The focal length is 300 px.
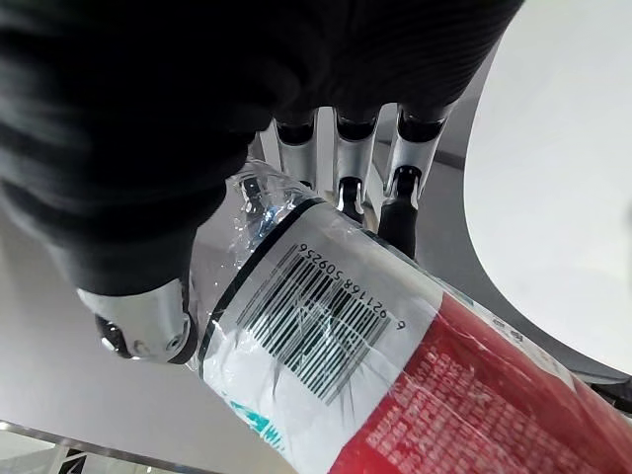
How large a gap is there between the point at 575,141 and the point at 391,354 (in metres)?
0.28

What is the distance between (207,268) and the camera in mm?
90

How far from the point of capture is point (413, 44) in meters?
0.05

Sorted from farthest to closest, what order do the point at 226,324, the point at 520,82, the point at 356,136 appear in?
the point at 520,82 > the point at 356,136 > the point at 226,324

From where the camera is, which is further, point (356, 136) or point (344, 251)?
point (356, 136)

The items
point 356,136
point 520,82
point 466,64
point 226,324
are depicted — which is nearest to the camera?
point 466,64

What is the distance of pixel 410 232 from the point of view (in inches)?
5.54

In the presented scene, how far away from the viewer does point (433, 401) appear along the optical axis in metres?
0.07

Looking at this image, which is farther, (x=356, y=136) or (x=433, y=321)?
(x=356, y=136)

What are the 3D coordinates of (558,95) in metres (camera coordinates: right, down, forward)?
(0.229, -0.138, 0.270)

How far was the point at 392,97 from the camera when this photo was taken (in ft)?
0.23

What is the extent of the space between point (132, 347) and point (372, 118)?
125mm

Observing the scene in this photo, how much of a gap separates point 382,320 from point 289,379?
2.9cm

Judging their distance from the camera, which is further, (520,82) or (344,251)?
(520,82)

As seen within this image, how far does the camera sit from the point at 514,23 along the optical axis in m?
0.36

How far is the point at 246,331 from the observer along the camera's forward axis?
0.08m

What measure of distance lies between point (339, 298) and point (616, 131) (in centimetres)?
26.8

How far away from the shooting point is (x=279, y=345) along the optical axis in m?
0.08

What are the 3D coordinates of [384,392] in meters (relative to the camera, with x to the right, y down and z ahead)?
(0.019, 0.036, 0.073)

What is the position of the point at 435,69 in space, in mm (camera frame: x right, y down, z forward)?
(27, -37, 63)

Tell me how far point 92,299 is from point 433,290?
8.5 cm

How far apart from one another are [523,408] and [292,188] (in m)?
0.09

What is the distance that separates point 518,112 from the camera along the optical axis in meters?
0.32
